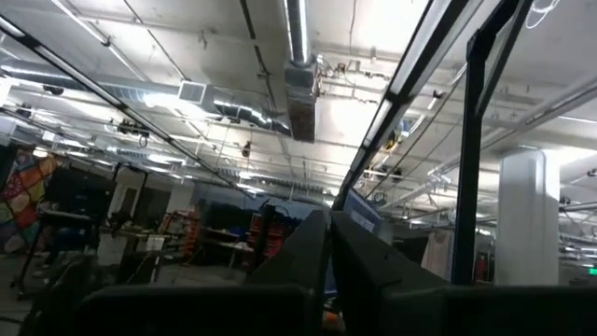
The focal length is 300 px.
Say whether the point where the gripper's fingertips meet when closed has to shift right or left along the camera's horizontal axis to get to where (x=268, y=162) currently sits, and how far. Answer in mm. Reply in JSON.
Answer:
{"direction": "left", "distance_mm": 500}

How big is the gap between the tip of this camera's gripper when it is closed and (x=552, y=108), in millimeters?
2935

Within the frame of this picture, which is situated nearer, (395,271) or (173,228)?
(395,271)

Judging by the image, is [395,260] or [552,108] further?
[552,108]

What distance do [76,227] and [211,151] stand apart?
6.189ft

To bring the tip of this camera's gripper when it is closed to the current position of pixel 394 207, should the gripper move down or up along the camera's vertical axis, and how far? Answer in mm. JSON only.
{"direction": "down", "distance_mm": 500}

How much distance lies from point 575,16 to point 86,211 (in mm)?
4767

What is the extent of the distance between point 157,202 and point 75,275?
4278mm

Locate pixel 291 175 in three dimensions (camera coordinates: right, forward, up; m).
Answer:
(-0.143, 4.493, -0.063)

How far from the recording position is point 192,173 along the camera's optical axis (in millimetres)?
4440

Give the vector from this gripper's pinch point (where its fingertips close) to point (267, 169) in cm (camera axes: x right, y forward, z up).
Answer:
(-51.1, 436.9, 3.9)

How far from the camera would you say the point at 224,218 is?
4290mm

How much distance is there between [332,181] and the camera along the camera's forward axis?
14.771 feet

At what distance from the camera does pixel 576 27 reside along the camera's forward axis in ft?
5.748

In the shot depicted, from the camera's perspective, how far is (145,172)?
171.95 inches

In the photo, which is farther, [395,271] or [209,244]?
[209,244]

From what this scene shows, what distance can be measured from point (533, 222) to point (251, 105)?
2.846m

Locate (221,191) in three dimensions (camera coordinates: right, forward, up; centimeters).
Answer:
(-116.9, 444.1, -30.9)

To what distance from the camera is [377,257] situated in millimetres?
70

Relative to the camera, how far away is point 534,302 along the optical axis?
0.114 feet

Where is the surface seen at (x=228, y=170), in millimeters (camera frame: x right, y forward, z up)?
(-1072, 4439, 6)

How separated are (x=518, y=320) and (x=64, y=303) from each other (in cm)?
46.1

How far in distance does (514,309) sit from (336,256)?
57 millimetres

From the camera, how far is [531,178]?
280.8cm

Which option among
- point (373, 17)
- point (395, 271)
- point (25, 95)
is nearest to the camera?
point (395, 271)

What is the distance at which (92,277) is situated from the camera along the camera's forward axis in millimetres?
376

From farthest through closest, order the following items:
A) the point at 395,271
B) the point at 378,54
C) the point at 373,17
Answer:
the point at 378,54 > the point at 373,17 > the point at 395,271
